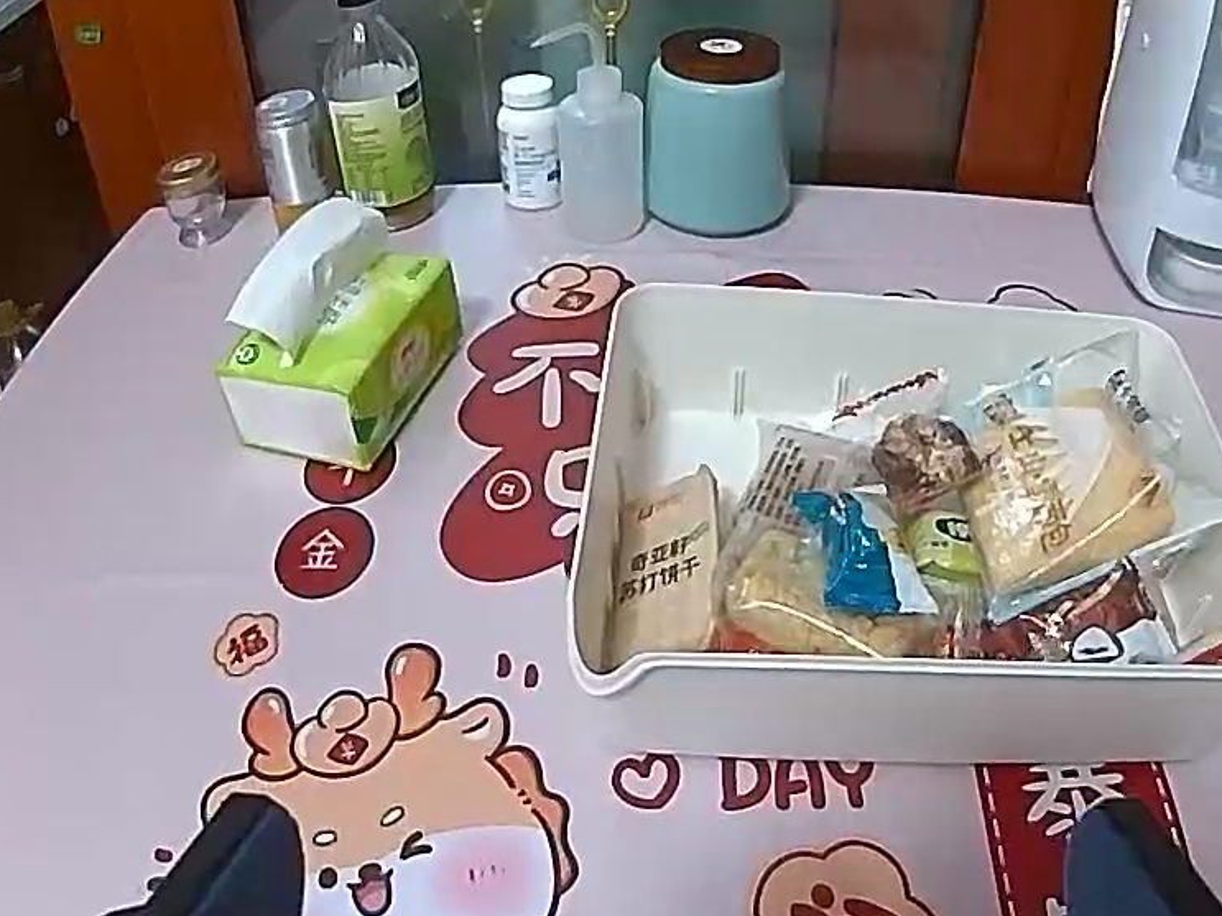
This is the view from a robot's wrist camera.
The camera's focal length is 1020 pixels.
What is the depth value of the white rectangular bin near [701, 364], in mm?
roughly 569mm
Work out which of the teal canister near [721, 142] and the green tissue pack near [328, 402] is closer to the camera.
the green tissue pack
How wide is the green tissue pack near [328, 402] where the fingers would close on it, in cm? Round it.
roughly 8cm
